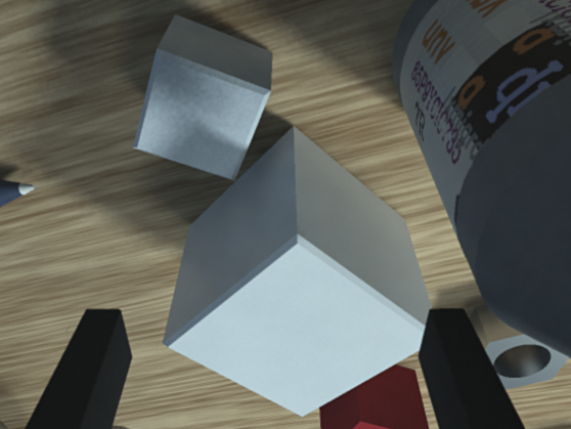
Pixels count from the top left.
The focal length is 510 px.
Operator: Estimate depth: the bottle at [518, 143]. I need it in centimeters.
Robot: 8.5 centimeters
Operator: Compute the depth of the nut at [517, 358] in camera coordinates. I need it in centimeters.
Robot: 24.0 centimeters
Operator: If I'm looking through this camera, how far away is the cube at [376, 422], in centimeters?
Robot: 22.7 centimeters
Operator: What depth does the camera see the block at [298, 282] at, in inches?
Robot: 5.4 inches
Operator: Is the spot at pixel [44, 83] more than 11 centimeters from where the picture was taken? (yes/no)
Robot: Yes
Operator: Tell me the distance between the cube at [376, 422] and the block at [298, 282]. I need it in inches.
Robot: 4.8 inches
